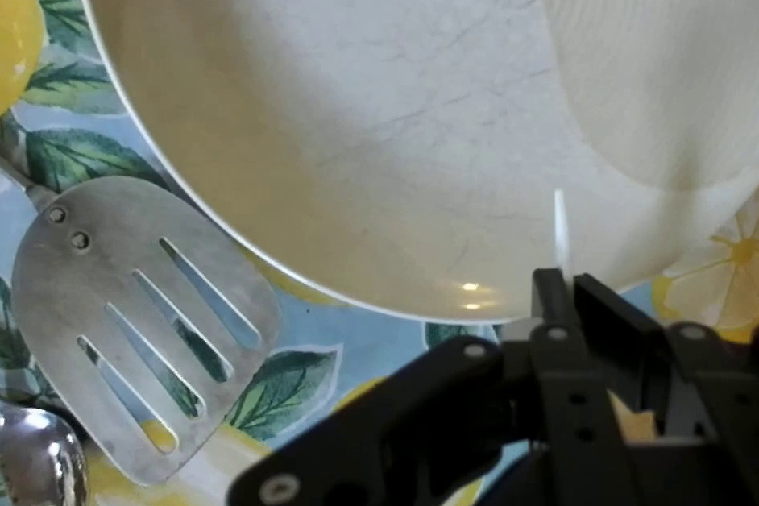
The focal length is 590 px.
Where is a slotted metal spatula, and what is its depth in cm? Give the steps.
Location: (128, 259)
Edge pixels: (19, 327), (174, 195)
Size in the image = sqrt((174 - 19)**2 + (327 - 195)**2) = 204 px
True size ~ 6.3 cm
Distance = focal length * true size / size in the image = 590 * 6.3 / 204 = 18.2 cm
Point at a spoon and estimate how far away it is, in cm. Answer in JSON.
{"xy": [42, 461], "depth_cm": 19.5}
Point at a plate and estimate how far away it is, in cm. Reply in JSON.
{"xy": [379, 86], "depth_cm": 19.3}
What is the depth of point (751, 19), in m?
0.192
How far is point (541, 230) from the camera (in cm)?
20.4
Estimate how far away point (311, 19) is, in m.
0.186
